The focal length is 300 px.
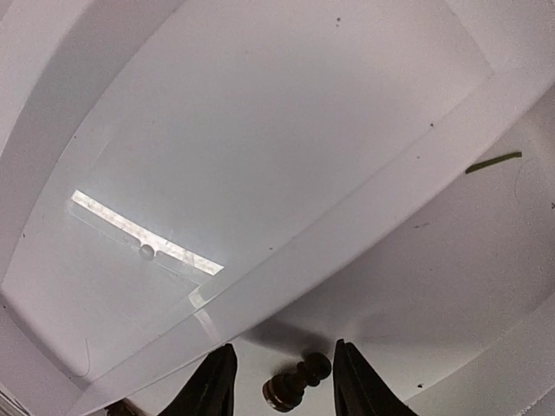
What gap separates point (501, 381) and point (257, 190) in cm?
13.4

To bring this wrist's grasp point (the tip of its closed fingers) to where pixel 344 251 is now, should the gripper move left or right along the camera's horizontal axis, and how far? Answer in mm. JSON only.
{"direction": "right", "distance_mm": 19}

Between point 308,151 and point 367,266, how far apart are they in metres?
0.04

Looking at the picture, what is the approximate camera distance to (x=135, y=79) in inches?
3.16

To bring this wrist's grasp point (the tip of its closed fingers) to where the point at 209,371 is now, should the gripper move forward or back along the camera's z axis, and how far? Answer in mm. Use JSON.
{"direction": "back", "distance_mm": 19}

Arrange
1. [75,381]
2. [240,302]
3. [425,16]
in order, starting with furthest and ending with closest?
[75,381] → [240,302] → [425,16]

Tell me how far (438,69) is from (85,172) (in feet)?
0.40

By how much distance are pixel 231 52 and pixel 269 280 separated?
7.2 centimetres

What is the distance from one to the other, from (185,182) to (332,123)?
48mm

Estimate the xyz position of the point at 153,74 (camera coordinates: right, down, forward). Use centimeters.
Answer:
(-3.9, -4.0, 8.0)

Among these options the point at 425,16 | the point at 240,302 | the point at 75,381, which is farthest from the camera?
the point at 75,381

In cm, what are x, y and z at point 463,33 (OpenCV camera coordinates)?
(5.7, -5.3, 6.8)

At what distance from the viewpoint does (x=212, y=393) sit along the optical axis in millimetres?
70

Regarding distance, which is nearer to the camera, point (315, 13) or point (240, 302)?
point (315, 13)

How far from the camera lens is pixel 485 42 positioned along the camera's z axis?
6.6cm

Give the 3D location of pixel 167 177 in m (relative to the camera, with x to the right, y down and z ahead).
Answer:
(-0.035, -0.009, 0.088)

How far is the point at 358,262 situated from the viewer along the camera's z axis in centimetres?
9.2

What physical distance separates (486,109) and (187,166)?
96 mm

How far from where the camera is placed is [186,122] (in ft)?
0.27

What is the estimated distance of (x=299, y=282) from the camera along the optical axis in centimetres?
9.4

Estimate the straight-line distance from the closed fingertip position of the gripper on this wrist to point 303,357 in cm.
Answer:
1.6

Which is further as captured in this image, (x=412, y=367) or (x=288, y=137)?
(x=412, y=367)

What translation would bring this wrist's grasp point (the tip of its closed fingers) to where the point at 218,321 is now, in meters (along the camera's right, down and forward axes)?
(-0.024, -0.010, 0.008)

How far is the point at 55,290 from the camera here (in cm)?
10.9

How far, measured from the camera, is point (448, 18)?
0.07 m

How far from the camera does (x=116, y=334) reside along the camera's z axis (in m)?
0.11
